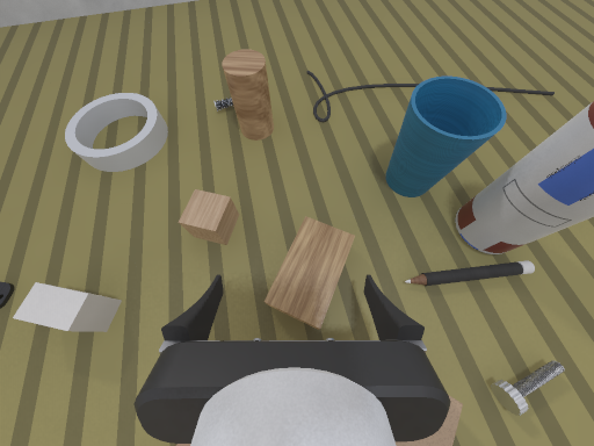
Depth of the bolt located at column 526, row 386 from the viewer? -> ~16 cm
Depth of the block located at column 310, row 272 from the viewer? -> ~19 cm
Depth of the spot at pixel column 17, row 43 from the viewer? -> ~37 cm
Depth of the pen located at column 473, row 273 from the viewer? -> ~20 cm
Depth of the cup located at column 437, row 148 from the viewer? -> ~17 cm
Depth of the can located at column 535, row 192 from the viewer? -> ~15 cm
